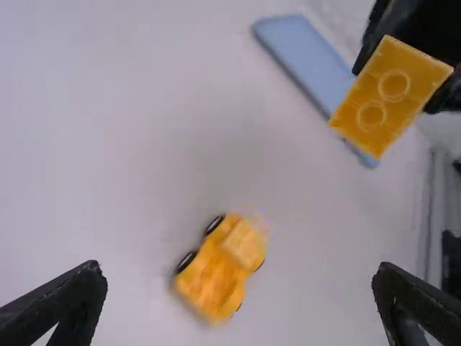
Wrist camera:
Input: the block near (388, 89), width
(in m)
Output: 0.030 m
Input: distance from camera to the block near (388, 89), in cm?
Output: 12.1 cm
